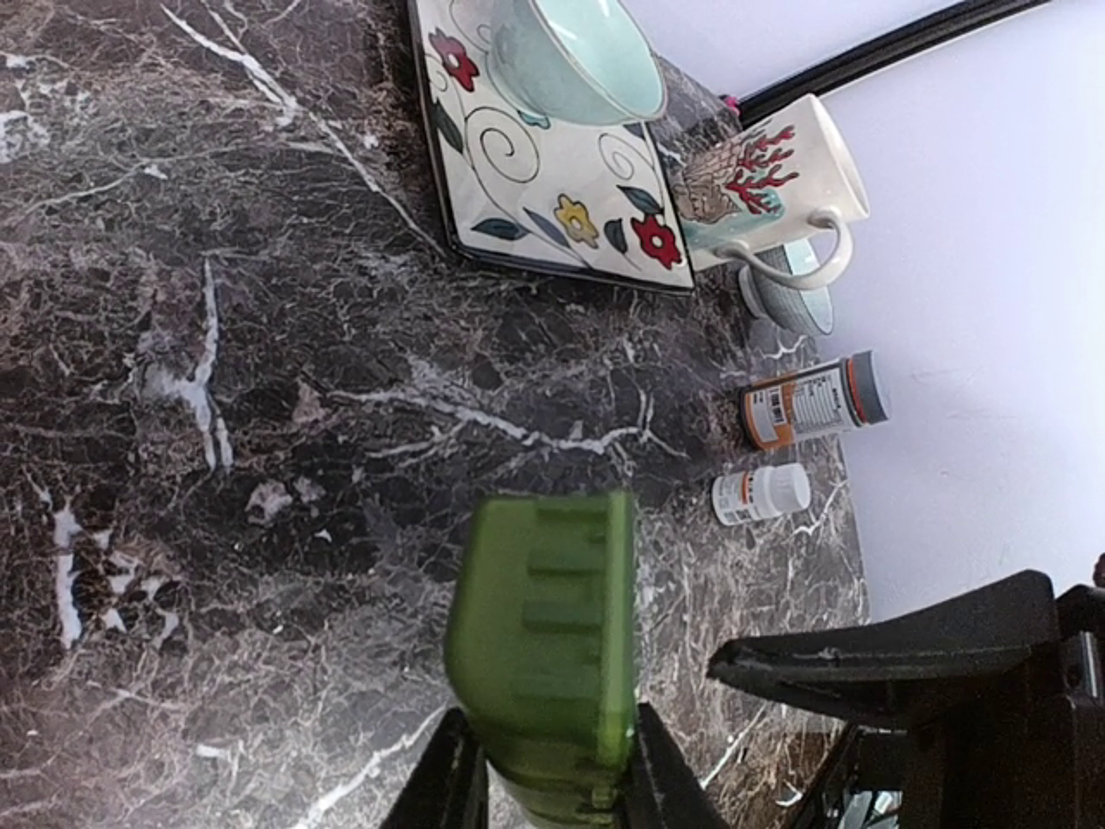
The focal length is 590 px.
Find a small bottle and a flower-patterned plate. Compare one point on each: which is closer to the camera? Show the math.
Small bottle: at (772, 491), depth ~ 34.1 cm
Flower-patterned plate: at (549, 197), depth ~ 30.4 cm
Depths: 30.4 < 34.1
Answer: flower-patterned plate
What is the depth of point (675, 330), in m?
0.386
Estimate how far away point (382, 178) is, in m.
0.237
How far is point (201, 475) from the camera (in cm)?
16.1
